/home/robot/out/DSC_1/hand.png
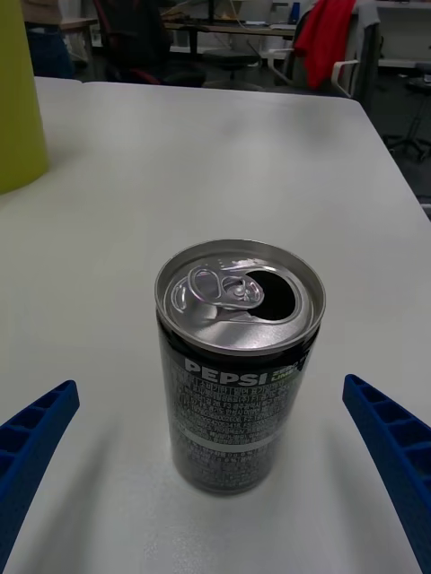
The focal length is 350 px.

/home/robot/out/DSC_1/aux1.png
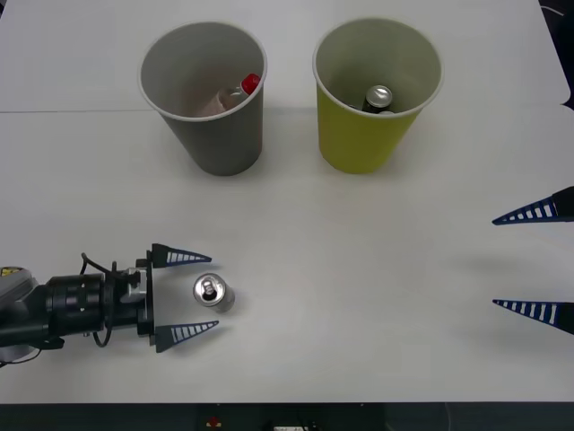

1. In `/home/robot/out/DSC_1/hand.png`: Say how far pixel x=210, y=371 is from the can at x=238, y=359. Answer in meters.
0.01 meters.
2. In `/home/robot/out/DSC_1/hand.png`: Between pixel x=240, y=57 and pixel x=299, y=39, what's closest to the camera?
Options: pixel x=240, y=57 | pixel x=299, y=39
pixel x=299, y=39
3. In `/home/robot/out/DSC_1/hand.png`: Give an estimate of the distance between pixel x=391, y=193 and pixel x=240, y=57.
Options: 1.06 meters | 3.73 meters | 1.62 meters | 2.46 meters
3.73 meters
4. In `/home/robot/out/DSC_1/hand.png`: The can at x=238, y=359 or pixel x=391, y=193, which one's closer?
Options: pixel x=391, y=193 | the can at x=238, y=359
the can at x=238, y=359
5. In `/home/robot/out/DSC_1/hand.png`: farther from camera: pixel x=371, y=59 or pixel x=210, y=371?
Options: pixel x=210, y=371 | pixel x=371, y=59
pixel x=371, y=59
